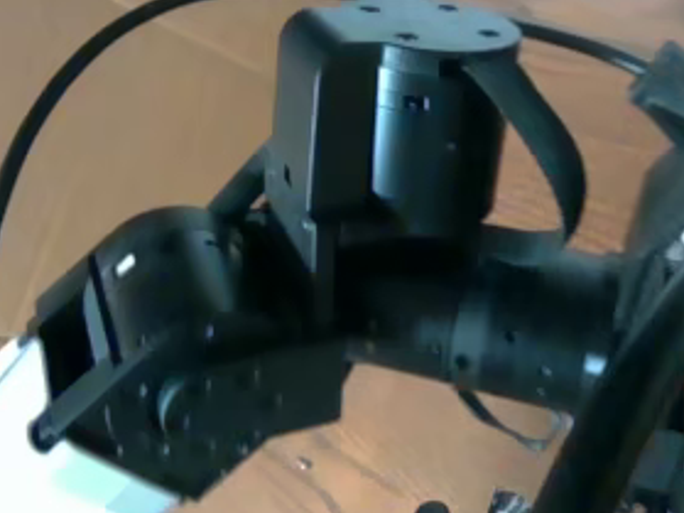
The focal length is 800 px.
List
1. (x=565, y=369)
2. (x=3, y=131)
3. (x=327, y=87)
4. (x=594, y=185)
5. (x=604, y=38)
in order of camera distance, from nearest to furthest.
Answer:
(x=327, y=87), (x=565, y=369), (x=594, y=185), (x=604, y=38), (x=3, y=131)

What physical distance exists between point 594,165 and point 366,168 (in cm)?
40.0

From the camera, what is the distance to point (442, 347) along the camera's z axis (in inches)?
10.21

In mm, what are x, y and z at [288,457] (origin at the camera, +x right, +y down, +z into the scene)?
(-52, 203, 812)

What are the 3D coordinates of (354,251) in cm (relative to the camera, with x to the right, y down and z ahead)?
(0.5, -0.1, 26.2)

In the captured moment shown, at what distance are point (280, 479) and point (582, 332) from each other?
0.613m

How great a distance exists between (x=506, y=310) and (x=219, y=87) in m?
0.760

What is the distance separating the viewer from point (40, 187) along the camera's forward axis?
2.959 ft

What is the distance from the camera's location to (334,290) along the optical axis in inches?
9.92

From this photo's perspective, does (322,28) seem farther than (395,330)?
No

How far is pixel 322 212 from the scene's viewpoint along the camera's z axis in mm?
236

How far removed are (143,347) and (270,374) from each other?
0.036 meters

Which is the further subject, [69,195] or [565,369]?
[69,195]

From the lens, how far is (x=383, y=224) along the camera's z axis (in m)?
0.246

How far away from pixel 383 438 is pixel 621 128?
33.0 cm

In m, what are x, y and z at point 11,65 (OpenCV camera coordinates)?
(-0.327, -0.191, 0.855)

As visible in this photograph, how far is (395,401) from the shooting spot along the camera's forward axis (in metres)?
0.699

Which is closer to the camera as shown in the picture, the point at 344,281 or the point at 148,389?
the point at 148,389

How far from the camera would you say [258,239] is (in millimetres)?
267

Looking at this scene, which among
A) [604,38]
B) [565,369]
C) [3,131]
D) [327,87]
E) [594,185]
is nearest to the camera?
[327,87]

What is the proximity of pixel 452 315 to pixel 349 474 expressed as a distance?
1.639 feet

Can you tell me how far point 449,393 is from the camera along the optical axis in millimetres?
645

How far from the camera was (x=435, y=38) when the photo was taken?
0.753 ft
